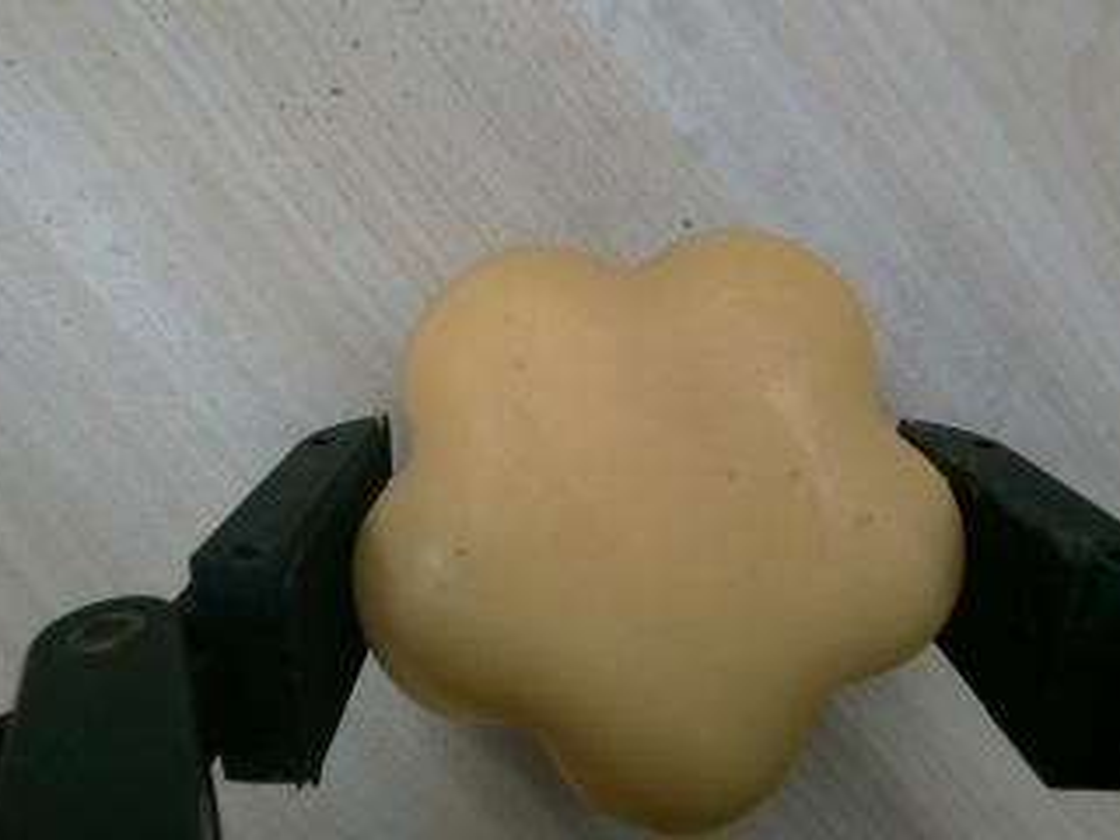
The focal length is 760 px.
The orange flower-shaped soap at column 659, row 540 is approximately 0.058 m in width.
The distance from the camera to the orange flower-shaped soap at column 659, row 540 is 0.071 m.
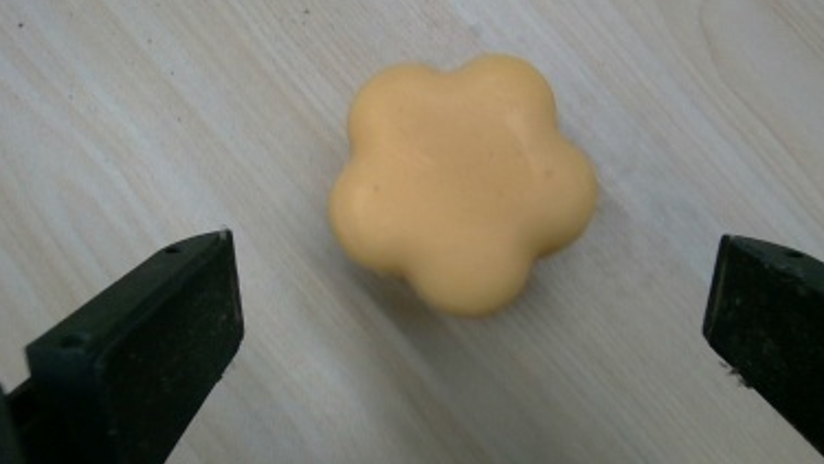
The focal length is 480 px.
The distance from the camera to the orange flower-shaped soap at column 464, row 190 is 0.108 m.
